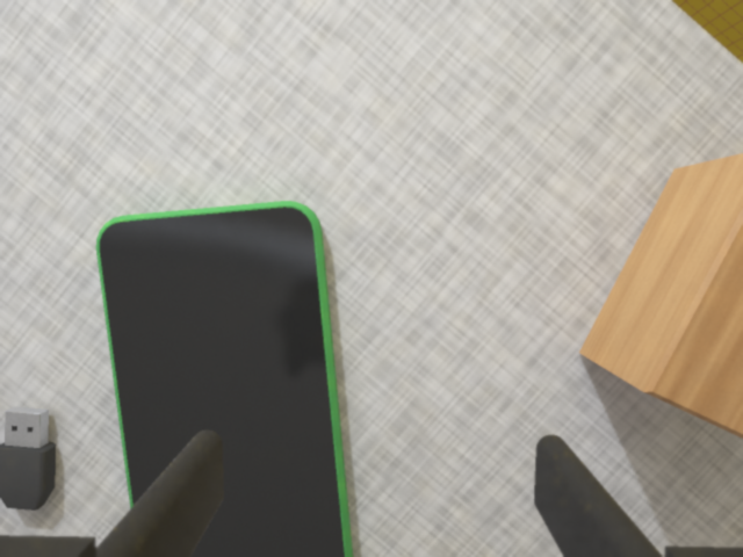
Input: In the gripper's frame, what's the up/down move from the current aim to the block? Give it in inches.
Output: 1.4 inches up
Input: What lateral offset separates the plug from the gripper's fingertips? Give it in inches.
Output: 4.6 inches left
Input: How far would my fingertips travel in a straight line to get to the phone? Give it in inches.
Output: Around 2.7 inches
